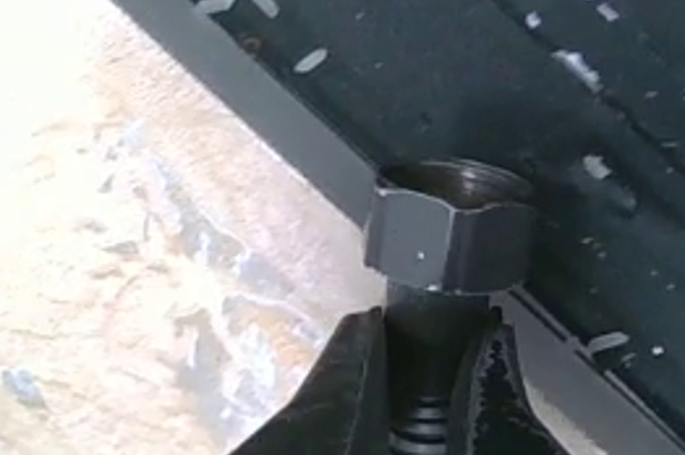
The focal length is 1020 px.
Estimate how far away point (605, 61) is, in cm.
12.9
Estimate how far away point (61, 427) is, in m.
0.180
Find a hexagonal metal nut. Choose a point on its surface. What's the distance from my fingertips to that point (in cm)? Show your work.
Where the fingertips would meet: at (430, 344), depth ≈ 14.8 cm
Hexagonal metal nut: at (451, 226), depth ≈ 12.4 cm
Ahead = object depth − fingertip depth = 12.4 − 14.8 = -2.4 cm
Right of the fingertips ≈ 0.4 cm
Down from the fingertips ≈ -1.8 cm
Total distance = √(ahead² + right² + down²) = √((-2.4)² + 0.4² + (-1.8)²) = 3.0 cm
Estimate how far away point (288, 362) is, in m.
0.163
